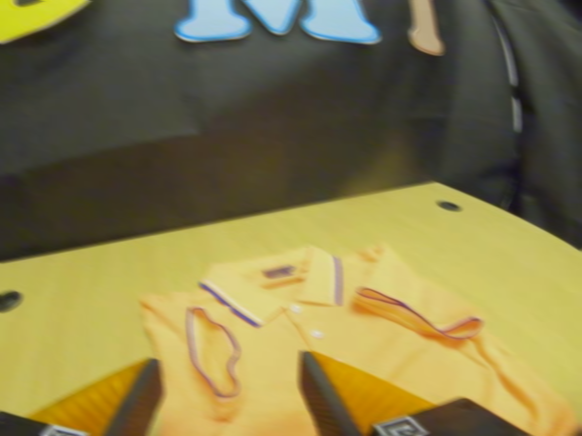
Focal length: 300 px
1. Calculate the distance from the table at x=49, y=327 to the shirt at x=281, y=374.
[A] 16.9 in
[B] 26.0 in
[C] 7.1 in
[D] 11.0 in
[D] 11.0 in
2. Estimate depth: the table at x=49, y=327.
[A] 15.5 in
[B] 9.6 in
[B] 9.6 in
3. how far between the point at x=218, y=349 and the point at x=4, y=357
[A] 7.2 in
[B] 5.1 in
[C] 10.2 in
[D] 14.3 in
[C] 10.2 in
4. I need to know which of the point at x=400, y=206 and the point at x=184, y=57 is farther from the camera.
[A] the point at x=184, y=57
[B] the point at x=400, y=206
[B] the point at x=400, y=206
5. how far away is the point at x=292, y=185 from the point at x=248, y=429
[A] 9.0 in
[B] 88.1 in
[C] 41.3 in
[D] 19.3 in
[D] 19.3 in
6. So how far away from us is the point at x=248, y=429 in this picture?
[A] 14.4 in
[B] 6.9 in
[B] 6.9 in
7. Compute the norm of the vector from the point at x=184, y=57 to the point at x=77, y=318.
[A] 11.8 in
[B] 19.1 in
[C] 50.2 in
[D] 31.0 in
[B] 19.1 in
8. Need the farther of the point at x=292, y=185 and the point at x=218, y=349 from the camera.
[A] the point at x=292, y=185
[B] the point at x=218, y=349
[A] the point at x=292, y=185
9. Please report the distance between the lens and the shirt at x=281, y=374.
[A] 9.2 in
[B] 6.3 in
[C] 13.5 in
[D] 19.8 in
[A] 9.2 in
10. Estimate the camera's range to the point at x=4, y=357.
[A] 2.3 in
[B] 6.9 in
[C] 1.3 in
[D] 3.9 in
[B] 6.9 in
